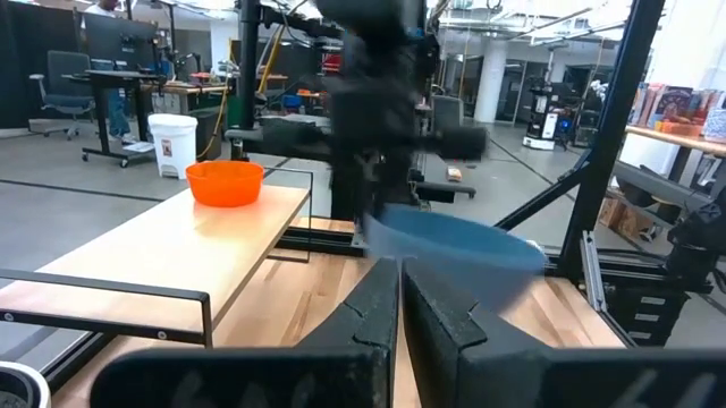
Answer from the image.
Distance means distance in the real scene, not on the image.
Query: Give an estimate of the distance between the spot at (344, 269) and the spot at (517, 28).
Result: About 15.8ft apart.
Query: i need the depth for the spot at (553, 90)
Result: About 15.4ft.
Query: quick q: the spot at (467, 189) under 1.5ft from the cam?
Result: No
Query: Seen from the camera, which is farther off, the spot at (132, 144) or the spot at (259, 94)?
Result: The spot at (132, 144) is the more distant one.
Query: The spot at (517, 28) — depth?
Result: It's 14.6ft away.
